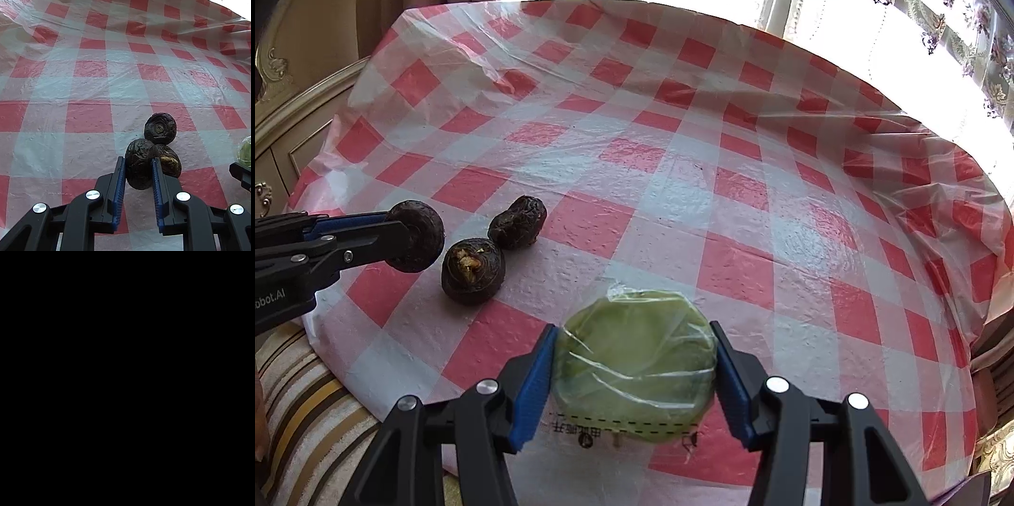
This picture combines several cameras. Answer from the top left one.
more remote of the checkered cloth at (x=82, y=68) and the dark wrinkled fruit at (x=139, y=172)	checkered cloth
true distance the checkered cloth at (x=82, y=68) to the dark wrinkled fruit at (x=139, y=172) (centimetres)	22
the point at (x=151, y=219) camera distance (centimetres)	14
